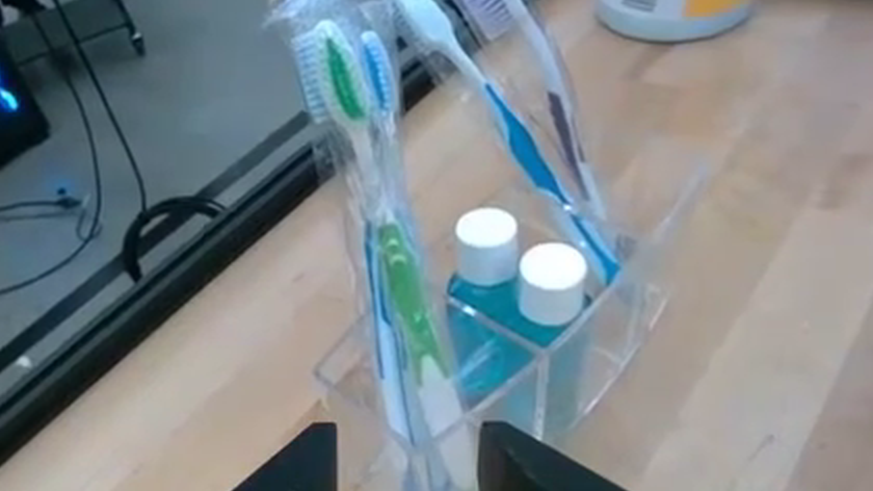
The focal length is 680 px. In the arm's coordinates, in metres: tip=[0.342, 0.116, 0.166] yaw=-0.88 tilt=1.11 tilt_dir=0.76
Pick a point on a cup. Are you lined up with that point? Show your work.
Cup: pixel (545, 363)
Where the gripper would land if it went straight down: below the image
Error right in the image ≈ 0.048 m
Error up in the image ≈ 0.090 m
Image right, in the arm's axes = (cos(yaw), sin(yaw)) = (cos(-0.88), sin(-0.88)) = (0.637, -0.771)
Image up, in the arm's axes = (-sin(yaw), cos(yaw)) = (0.771, 0.637)
Move = error right · image right + error up · image up = 0.048 · (0.637, -0.771) + 0.090 · (0.771, 0.637) = (0.100, 0.020) m
Target = tip + move = (0.342, 0.116) + (0.100, 0.020) = (0.442, 0.136) m
Length of the move = √(0.100² + 0.020²) = 0.102 m
Lined up (within 0.02 m)? 0.102 ≥ 0.02, so no
